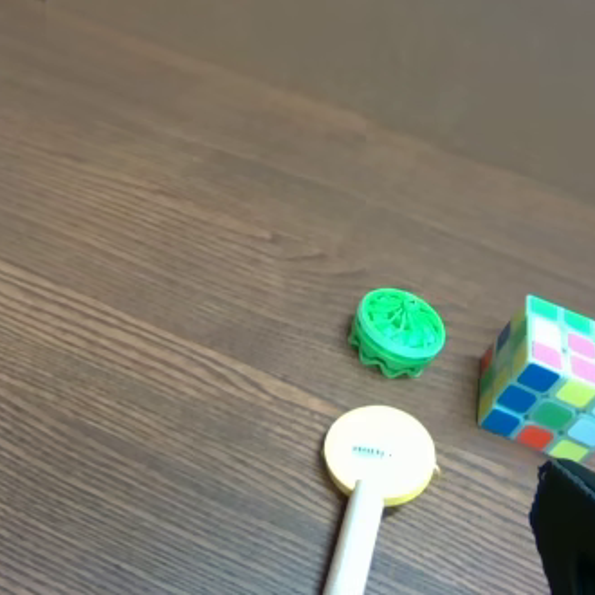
Find the true width of the green round disc at (397, 332). [centimeters] Round it.
5 centimetres
Distance from the green round disc at (397, 332) to the colour puzzle cube at (561, 397), in centimeters? Round it.
9 centimetres
Camera-to-green round disc at (397, 332) range, in centimeters? Round it.
33 centimetres
I'd like the distance from the camera to the colour puzzle cube at (561, 397). [centimeters] Round it.
29 centimetres
